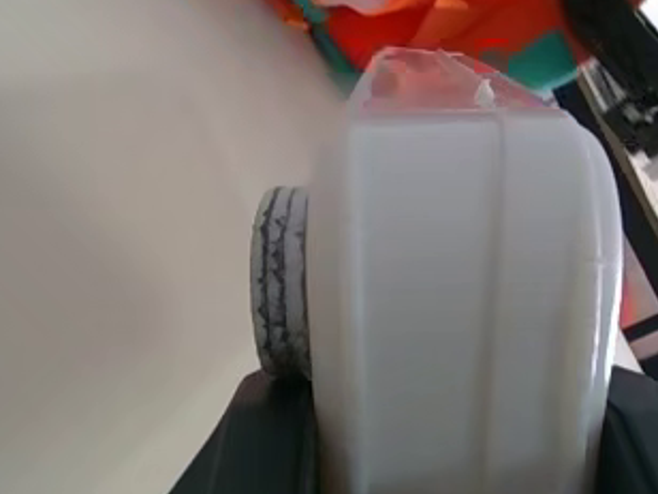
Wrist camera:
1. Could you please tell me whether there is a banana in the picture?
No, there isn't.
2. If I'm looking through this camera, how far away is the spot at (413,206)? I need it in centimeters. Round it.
approx. 7 cm
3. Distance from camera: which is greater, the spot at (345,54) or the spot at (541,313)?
the spot at (345,54)
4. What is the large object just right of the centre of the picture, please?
A white plastic container.
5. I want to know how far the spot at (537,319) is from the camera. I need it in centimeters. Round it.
approx. 7 cm
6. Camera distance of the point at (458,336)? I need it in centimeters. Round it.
approx. 7 cm
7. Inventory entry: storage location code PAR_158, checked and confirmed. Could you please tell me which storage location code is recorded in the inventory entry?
The recorded storage location code is PAR_158.
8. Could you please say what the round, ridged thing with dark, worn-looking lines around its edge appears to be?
It looks like a screw cap.
